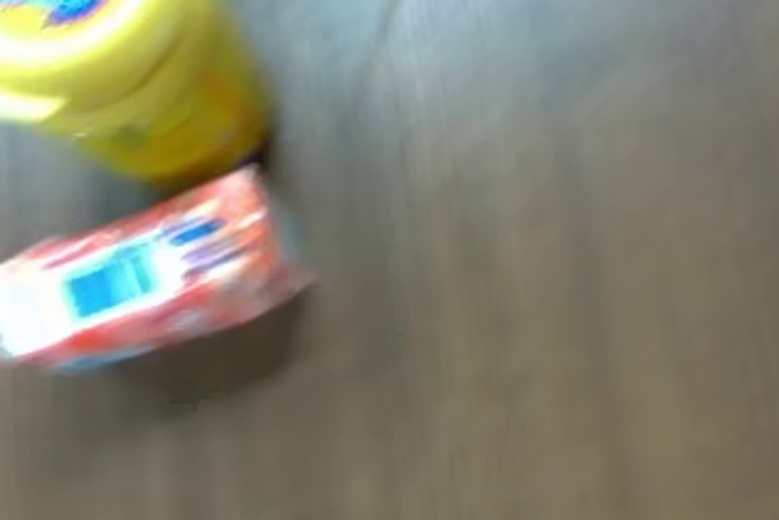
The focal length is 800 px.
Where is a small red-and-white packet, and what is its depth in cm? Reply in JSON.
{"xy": [176, 272], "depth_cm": 19.9}
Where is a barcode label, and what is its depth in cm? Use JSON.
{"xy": [109, 284], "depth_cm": 20.1}
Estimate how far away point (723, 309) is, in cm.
23.8
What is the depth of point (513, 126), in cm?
24.7
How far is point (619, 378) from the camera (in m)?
0.24
